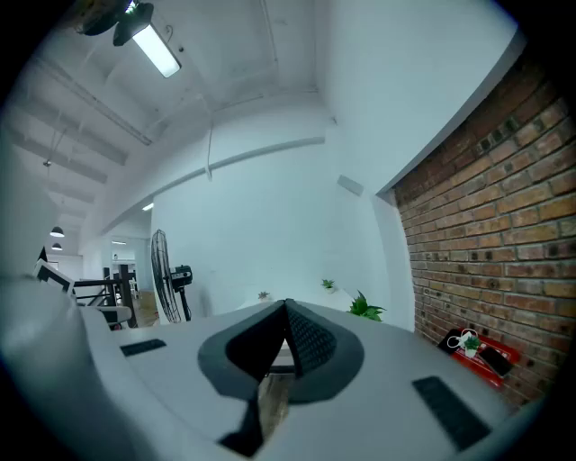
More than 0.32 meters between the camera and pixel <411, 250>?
yes
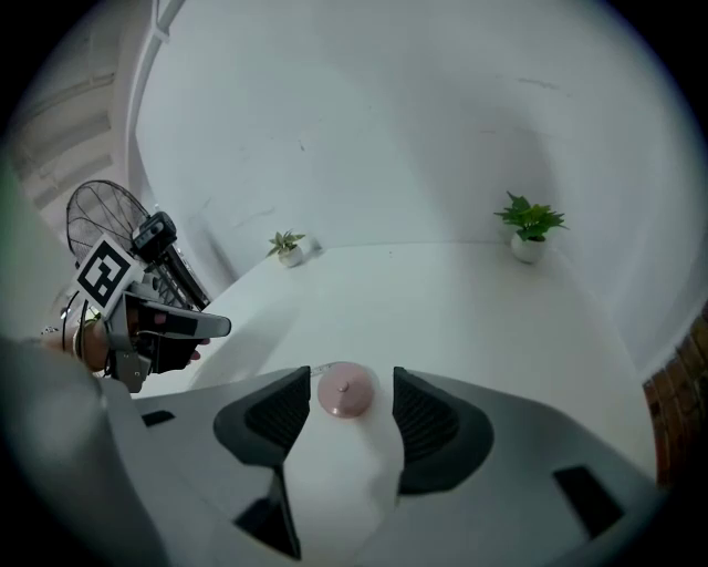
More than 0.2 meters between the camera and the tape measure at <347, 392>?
no
